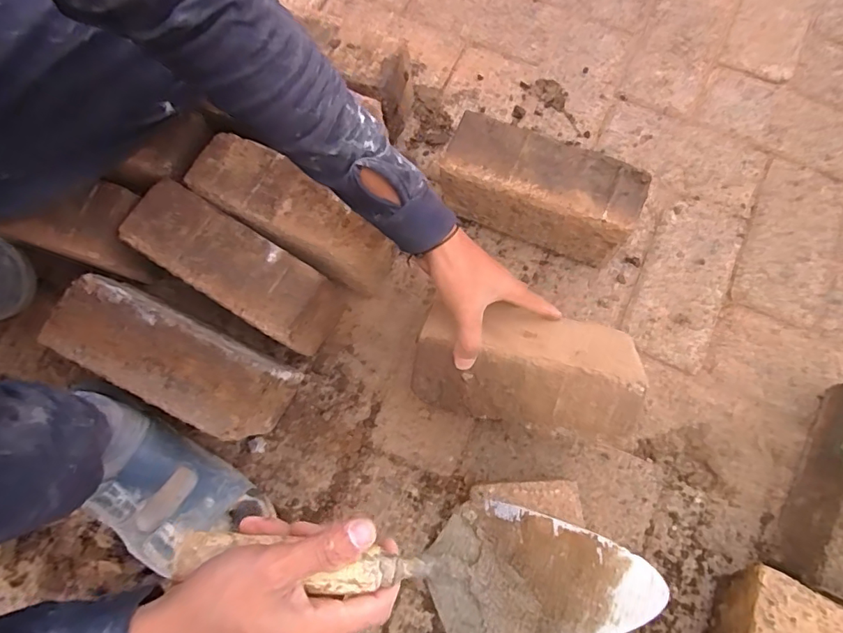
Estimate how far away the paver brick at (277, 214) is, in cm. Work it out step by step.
Opposite edges: (200, 152), (389, 270)
Physical size ≈ 24.7 cm
Apparent size = √((389 - 200)² + (270 - 152)²) = 223 px
Focal length ≈ 490 px
Depth = focal length × physical size / apparent size = 490 × 24.7 / 223 = 54.3 cm
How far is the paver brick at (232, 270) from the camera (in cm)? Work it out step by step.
Opposite edges: (135, 206), (332, 331)
Physical size ≈ 25.0 cm
Apparent size = √((332 - 135)² + (331 - 206)²) = 233 px
Depth = focal length × physical size / apparent size = 490 × 25.0 / 233 = 52.6 cm
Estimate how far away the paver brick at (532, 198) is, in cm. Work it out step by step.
Opposite edges: (442, 152), (637, 224)
Physical size ≈ 23.5 cm
Apparent size = √((637 - 442)² + (224 - 152)²) = 208 px
Depth = focal length × physical size / apparent size = 490 × 23.5 / 208 = 55.4 cm
